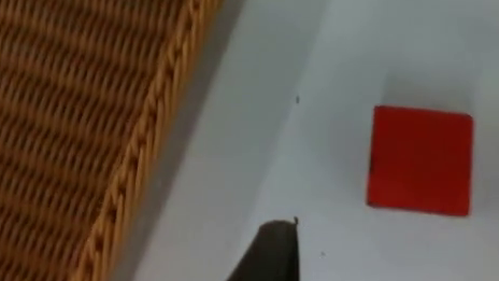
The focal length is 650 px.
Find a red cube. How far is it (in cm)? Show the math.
Location: (422, 159)
Edges: (370, 156), (472, 165)
Size in the image = sqrt((472 - 370)**2 + (165 - 156)**2) = 102 px
True size ~ 4.8 cm
Depth = focal length * true size / size in the image = 650 * 4.8 / 102 = 30.6 cm
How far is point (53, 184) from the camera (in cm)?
37.0
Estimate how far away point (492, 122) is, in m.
0.363
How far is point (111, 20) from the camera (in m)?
0.387
